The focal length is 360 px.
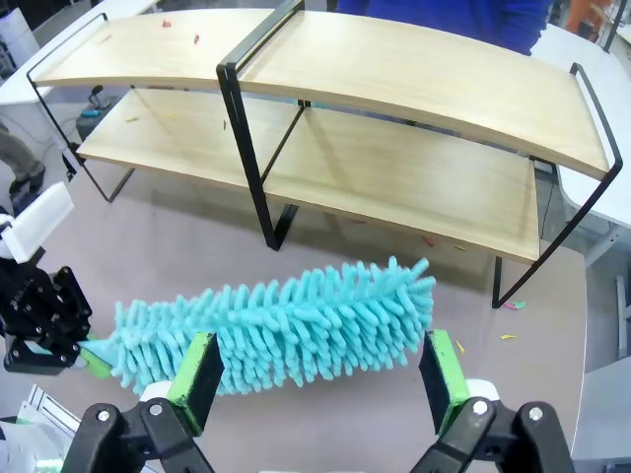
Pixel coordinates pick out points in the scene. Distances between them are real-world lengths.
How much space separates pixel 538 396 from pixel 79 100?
3.204 m

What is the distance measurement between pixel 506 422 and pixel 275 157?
48.8 centimetres

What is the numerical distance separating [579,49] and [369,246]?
142.4cm

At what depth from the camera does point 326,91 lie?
31.2 cm

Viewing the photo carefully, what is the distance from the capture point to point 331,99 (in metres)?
0.316

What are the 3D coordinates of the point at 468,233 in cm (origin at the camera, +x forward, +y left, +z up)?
(43.8, -20.0, 1.4)

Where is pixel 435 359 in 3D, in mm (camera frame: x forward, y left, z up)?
(115, -41, -40)

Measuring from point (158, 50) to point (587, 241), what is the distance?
2045mm

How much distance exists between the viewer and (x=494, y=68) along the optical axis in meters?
0.340

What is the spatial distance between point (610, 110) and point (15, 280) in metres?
1.488

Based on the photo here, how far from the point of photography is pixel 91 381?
1.665 feet

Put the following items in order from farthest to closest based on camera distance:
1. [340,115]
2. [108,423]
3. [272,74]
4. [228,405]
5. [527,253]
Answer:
[340,115] > [228,405] > [527,253] > [272,74] > [108,423]

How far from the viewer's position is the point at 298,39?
36.8 centimetres

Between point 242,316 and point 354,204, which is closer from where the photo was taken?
point 242,316

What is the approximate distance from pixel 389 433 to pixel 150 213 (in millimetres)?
602

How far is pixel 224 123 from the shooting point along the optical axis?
57.1 cm

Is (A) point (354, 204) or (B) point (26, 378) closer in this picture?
(A) point (354, 204)

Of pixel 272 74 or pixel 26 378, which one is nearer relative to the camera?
pixel 272 74

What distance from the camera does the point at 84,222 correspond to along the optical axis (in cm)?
68.0

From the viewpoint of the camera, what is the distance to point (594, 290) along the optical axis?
1.422 meters

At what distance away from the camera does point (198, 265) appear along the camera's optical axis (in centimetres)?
61.6

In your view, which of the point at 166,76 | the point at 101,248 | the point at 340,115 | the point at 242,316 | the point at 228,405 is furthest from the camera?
the point at 101,248

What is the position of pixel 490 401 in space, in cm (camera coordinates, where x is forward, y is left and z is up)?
(8.8, -5.1, -4.6)
